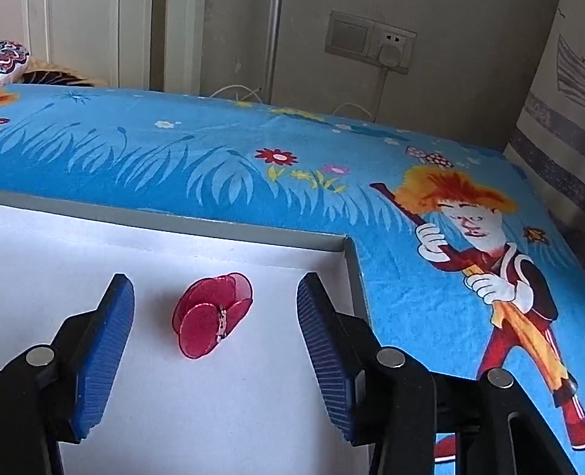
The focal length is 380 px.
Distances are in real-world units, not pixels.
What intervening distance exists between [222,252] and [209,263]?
1.1 cm

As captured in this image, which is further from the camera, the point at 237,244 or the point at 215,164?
the point at 215,164

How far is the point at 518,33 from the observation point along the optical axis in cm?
59.4

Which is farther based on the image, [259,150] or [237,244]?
[259,150]

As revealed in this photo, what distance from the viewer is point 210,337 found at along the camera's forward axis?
0.183 m

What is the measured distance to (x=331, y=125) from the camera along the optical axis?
45.8 cm

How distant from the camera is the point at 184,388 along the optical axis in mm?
177

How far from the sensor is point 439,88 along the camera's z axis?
2.325 ft

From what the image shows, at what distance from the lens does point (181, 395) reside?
0.570ft

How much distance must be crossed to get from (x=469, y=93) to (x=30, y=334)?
32.11 inches

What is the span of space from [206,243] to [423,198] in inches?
8.91

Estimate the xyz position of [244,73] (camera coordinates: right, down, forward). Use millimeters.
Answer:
(-95, -354, 772)

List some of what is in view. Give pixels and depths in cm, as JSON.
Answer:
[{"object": "shallow white tray", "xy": [151, 224], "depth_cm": 23.0}, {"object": "red flower ornament", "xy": [211, 312], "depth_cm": 17.9}]

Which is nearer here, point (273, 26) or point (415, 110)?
point (273, 26)

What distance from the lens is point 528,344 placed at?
24.1 cm

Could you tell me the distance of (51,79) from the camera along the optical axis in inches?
26.69

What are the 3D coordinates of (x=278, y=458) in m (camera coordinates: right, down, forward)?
(-0.001, 0.105, 0.160)

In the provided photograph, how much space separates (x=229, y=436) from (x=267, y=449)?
0.74 inches
